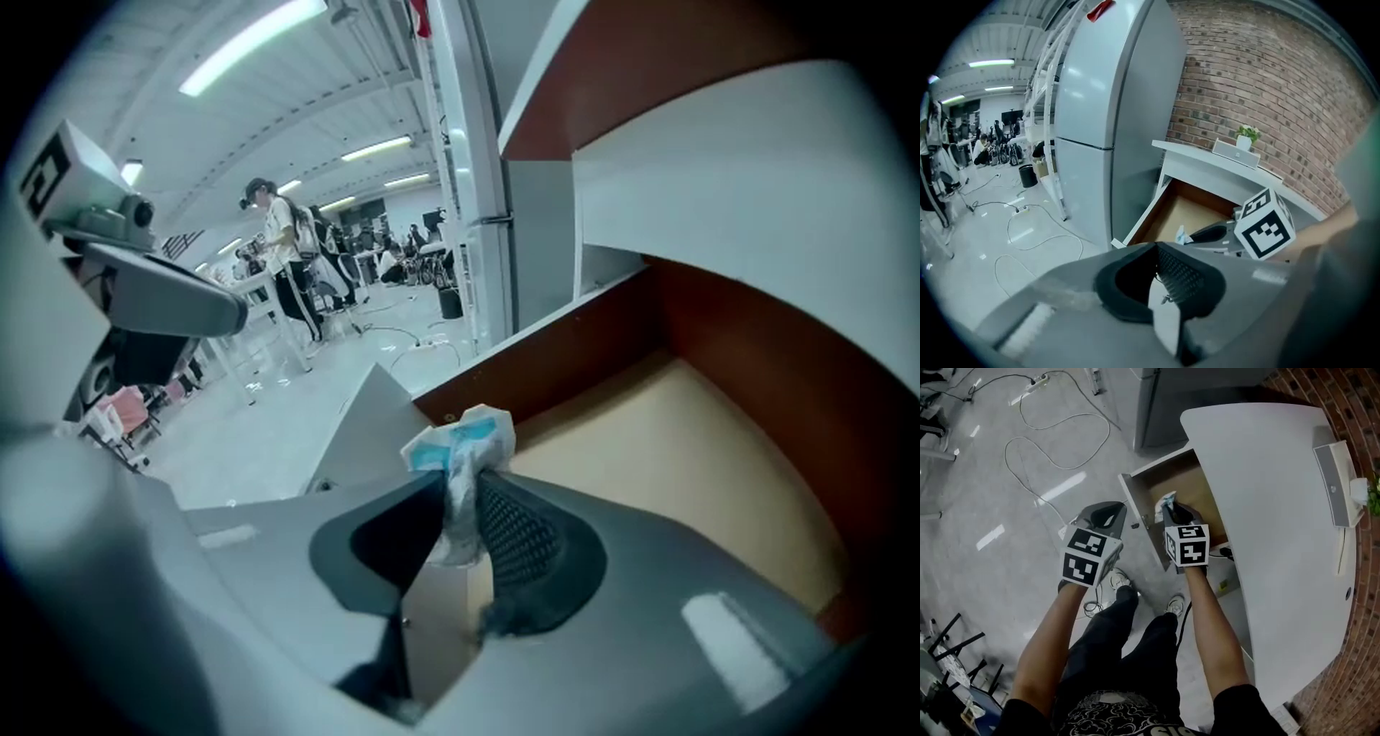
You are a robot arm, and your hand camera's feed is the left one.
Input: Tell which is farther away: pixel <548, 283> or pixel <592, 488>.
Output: pixel <548, 283>
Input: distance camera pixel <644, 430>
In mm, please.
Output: 159mm
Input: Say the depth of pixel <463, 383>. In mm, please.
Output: 221mm
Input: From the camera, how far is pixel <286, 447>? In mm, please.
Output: 844mm
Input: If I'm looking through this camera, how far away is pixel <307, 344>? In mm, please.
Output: 1846mm
